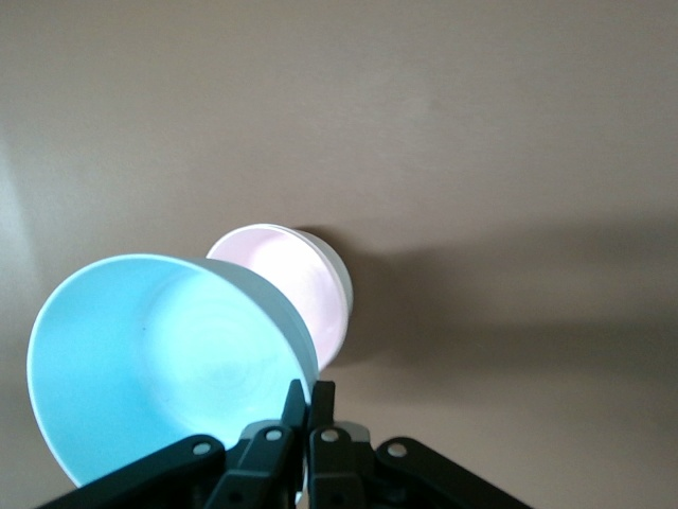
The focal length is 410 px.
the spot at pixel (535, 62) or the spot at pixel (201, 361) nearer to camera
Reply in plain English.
Of the spot at pixel (201, 361) and the spot at pixel (535, 62), the one nearer the lens is the spot at pixel (201, 361).
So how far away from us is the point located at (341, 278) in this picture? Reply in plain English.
The point located at (341, 278) lies at roughly 298 mm from the camera.
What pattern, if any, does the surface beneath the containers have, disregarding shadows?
None; it is plain
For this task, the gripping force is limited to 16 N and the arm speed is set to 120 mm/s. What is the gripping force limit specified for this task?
16 N
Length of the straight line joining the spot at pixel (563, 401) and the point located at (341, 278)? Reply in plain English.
The real-world distance between the spot at pixel (563, 401) and the point located at (341, 278) is approximately 177 mm.
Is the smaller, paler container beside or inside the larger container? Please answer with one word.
Beside
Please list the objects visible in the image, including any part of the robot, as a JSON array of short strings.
["blue cup", "pale pink cup", "black gripper"]
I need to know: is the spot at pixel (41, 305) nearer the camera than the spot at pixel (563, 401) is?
nope
